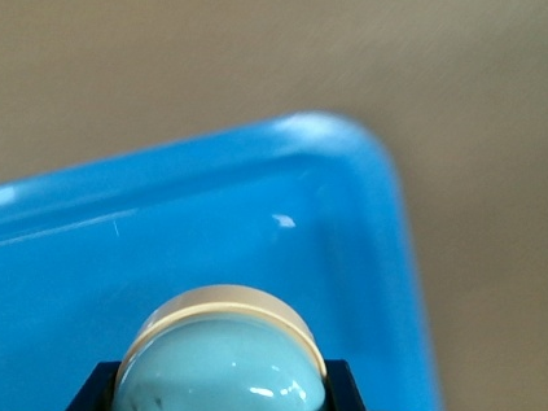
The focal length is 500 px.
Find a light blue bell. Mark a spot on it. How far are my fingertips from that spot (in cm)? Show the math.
Where the fingertips would meet: at (221, 381), depth ≈ 16.4 cm
Light blue bell: at (219, 385), depth ≈ 12.0 cm
Ahead = object depth - fingertip depth = 12.0 - 16.4 = -4.4 cm
Right of the fingertips ≈ 0.2 cm
Down from the fingertips ≈ -1.5 cm
Straight-line distance = sqrt(ahead^2 + right^2 + down^2) = sqrt((-4.4)^2 + 0.2^2 + (-1.5)^2) = 4.7 cm
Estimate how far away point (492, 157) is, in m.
0.231
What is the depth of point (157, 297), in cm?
22.6
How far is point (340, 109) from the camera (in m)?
0.223
